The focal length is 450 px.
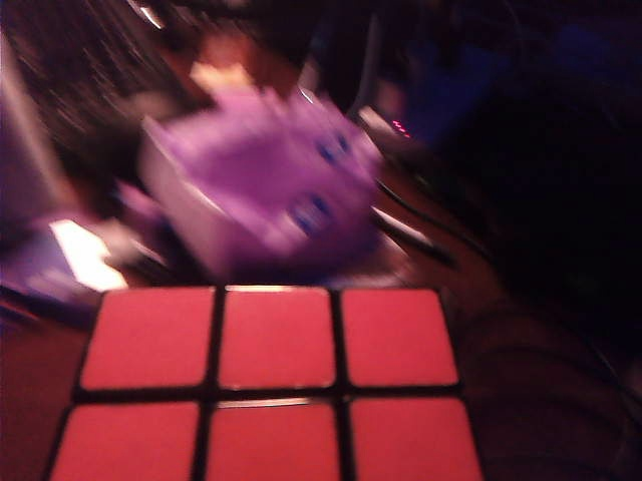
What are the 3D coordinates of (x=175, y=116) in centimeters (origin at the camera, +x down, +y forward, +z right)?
(-10.5, 39.2, -13.0)

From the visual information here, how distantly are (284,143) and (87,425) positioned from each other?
0.834 ft

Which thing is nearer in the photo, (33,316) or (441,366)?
(441,366)

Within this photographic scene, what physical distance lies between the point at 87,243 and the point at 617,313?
379mm

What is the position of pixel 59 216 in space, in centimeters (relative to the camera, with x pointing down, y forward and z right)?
(-1.7, 34.9, -20.3)

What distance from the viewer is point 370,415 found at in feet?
0.223

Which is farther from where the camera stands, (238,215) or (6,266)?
(6,266)

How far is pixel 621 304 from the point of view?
0.316 metres

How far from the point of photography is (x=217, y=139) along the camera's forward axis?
282mm

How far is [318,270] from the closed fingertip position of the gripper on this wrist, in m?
0.226

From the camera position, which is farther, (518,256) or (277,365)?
(518,256)

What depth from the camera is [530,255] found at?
0.339 m

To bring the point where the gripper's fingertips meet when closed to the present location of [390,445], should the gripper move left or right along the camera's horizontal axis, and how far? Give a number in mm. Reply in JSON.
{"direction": "right", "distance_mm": 18}

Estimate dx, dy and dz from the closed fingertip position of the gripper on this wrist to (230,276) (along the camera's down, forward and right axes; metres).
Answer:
(-0.013, 0.197, -0.053)

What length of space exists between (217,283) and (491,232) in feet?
0.683

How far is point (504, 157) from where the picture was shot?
39.2 centimetres

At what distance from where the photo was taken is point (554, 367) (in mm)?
293

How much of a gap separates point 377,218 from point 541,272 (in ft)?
0.423

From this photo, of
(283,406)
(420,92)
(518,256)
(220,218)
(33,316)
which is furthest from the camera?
(420,92)

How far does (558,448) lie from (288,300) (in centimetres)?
24.8

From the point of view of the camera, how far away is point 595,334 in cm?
31.1

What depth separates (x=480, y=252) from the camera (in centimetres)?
36.1

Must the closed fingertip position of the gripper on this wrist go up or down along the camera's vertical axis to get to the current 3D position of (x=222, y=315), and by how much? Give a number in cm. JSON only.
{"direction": "up", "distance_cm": 2.5}

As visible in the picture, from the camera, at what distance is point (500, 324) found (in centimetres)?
31.4

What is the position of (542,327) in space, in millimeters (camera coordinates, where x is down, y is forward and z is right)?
(61, 315, 148)

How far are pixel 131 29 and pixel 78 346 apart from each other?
391mm

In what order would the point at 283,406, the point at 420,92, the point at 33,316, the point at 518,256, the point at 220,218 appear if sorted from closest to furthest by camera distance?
1. the point at 283,406
2. the point at 220,218
3. the point at 33,316
4. the point at 518,256
5. the point at 420,92
